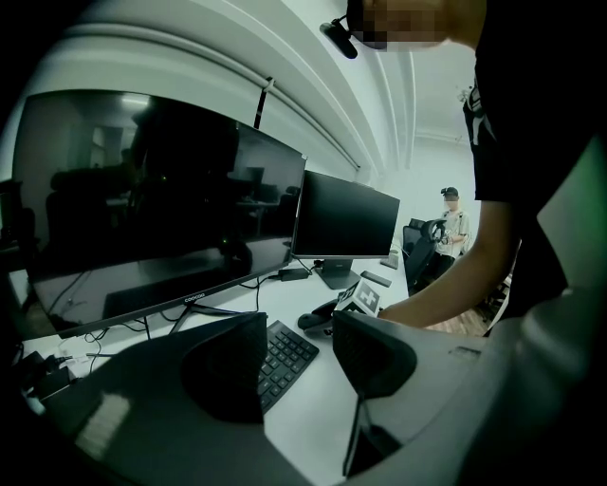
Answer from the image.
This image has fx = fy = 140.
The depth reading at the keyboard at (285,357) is 0.252 m.
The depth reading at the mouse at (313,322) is 0.352 m.
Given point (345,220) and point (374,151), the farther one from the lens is point (374,151).
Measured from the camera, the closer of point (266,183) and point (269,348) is point (269,348).
